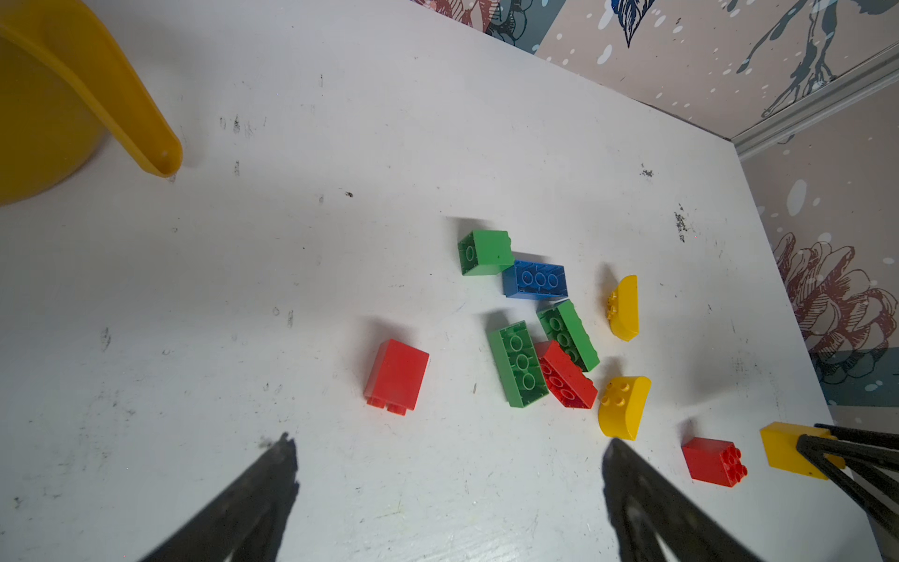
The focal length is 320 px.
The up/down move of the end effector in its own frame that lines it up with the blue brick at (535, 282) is 0.06 m down.
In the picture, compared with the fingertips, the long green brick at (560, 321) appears higher.
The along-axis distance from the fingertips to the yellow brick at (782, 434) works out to 0.13 m.
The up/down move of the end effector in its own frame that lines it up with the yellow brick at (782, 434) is 0.17 m down.
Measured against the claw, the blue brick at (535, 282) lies right.
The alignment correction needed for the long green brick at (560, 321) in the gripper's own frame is 0.11 m to the right and 0.09 m down.
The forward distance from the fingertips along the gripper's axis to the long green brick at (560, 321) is 0.19 m.
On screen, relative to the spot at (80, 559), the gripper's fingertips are higher.
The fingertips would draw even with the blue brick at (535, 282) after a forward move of 0.21 m.
